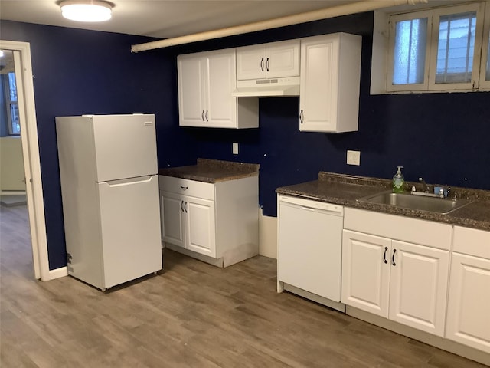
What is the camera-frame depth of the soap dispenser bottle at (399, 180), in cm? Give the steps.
Edge pixels: (398, 165), (398, 191)
True size across the view ≈ 19.5 cm
Apparent size = 191 - 165 = 26 px
Focal length ≈ 420 px
Depth = focal length * true size / apparent size = 420 * 19.5 / 26 = 315.0 cm
